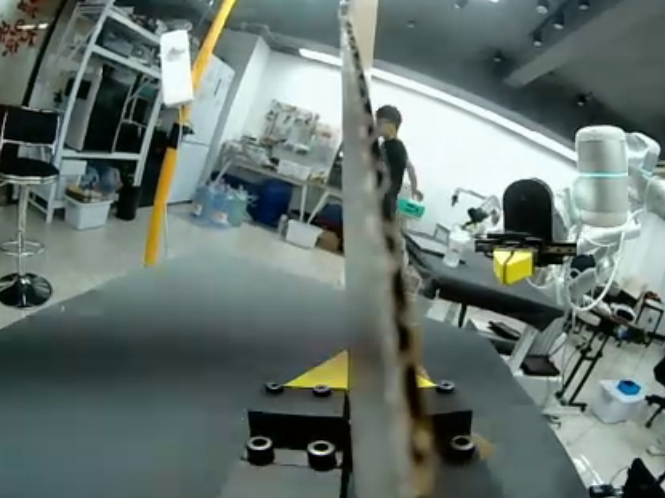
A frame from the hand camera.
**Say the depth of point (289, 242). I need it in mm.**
4138mm

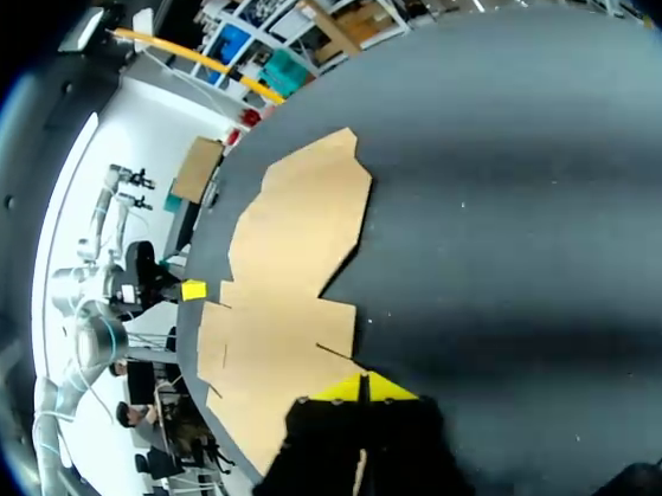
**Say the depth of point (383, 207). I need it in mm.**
184mm

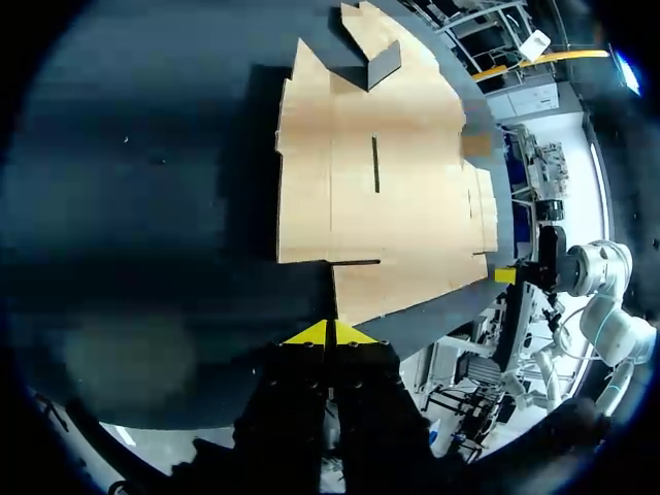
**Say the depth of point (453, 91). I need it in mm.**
272mm

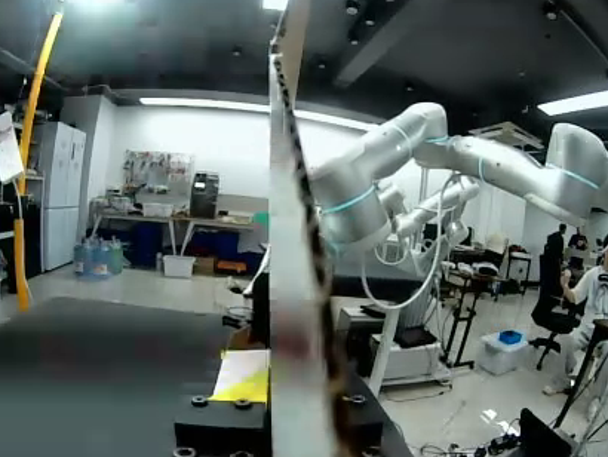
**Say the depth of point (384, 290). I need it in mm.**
1384mm

